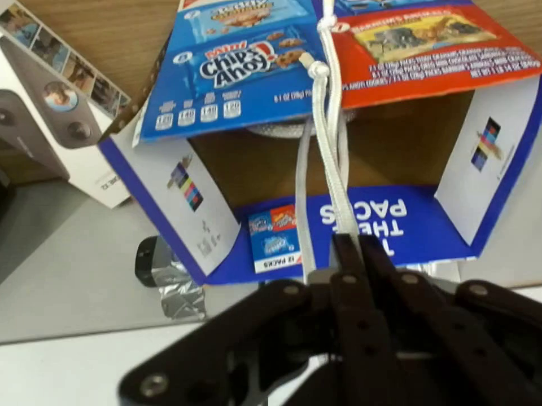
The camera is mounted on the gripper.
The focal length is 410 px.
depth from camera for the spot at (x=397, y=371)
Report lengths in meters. It's about 0.079 meters away.
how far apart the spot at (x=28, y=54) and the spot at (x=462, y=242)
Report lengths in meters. ~0.411 meters
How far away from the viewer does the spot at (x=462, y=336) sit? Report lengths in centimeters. Close to 9.2 centimeters.
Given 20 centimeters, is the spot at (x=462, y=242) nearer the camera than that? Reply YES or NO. NO.
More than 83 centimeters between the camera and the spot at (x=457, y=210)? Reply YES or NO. NO.
